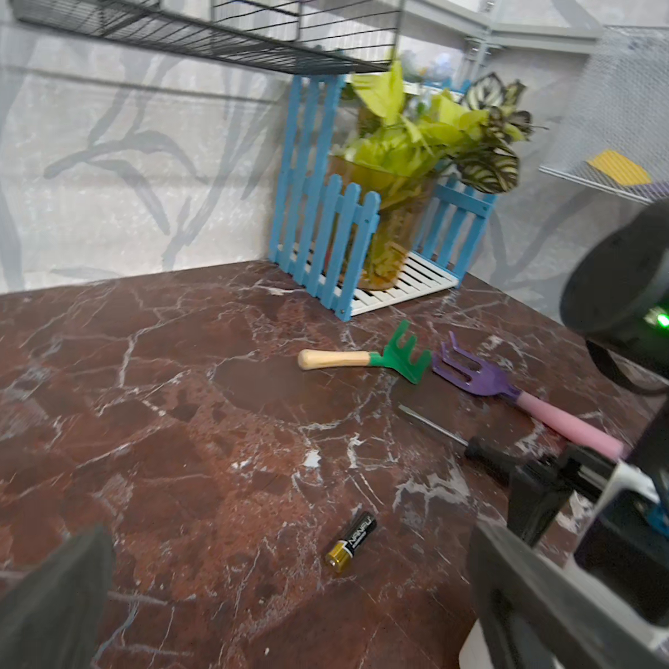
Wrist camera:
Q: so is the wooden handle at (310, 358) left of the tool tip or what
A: nope
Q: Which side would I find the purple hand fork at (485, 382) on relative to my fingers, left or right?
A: right
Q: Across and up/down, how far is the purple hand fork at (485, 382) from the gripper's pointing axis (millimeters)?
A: 247 mm to the right and 177 mm down
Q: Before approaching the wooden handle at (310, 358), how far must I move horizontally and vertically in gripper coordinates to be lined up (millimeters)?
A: 25 mm to the right and 128 mm down
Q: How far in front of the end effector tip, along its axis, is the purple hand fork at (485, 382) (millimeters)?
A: approximately 331 mm
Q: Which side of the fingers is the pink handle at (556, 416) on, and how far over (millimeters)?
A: 301 mm to the right
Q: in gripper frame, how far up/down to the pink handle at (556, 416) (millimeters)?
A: 183 mm down
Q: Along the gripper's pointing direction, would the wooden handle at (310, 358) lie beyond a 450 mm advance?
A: nope
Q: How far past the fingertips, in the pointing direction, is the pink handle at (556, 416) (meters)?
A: approximately 0.275 m
